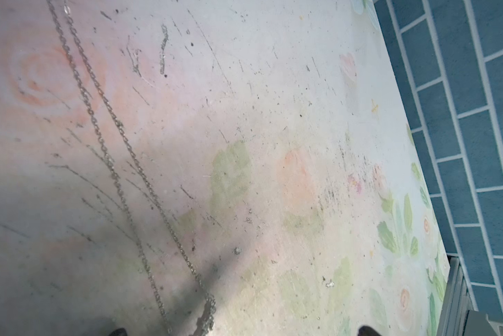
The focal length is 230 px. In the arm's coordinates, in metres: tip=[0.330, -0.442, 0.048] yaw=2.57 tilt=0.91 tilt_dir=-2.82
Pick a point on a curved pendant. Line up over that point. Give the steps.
Curved pendant: pixel (209, 318)
Going straight down, the gripper lands at: (203, 314)
Offset right in the picture ≈ 0.004 m
Offset up in the picture ≈ -0.002 m
Picture right, in the arm's axes = (cos(yaw), sin(yaw)) = (cos(2.57), sin(2.57)) = (-0.841, 0.541)
Picture up, in the arm's axes = (-sin(yaw), cos(yaw)) = (-0.541, -0.841)
Move = offset right · picture right + offset up · picture up = 0.004 · (-0.841, 0.541) + (-0.002) · (-0.541, -0.841) = (-0.002, 0.004) m
New position = tip + move = (0.330, -0.442) + (-0.002, 0.004) = (0.328, -0.438) m
Distance to move = √((-0.002)² + 0.004²) = 0.004 m
Lined up to begin with (within 0.02 m)? 0.004 < 0.02, so yes
